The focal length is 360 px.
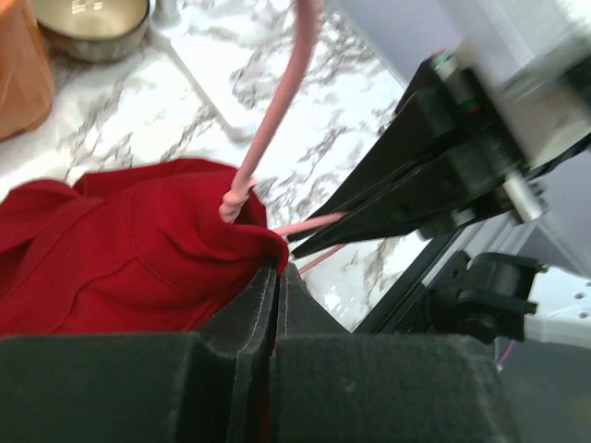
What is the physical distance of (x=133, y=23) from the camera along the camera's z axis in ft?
1.40

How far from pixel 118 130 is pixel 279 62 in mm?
249

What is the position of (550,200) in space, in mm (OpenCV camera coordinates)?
(428, -43, 606)

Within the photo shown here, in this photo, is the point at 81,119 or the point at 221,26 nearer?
the point at 81,119

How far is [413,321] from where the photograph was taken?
46.9cm

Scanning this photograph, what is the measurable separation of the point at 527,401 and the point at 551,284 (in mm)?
245

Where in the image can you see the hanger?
(277,111)

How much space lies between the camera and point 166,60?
471 millimetres

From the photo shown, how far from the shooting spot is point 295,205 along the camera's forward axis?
18.47 inches

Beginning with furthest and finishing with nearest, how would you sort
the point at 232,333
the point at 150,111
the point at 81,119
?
the point at 150,111 > the point at 81,119 > the point at 232,333

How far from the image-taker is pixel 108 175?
1.261ft

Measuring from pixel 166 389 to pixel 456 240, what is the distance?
560mm

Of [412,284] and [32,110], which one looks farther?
[412,284]

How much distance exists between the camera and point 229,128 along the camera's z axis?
18.41 inches

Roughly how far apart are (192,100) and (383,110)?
29.1 cm

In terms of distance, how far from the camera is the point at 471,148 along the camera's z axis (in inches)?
5.68

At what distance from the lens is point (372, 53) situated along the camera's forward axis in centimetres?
60.1

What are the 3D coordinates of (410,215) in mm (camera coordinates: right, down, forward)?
(55, -5, 175)
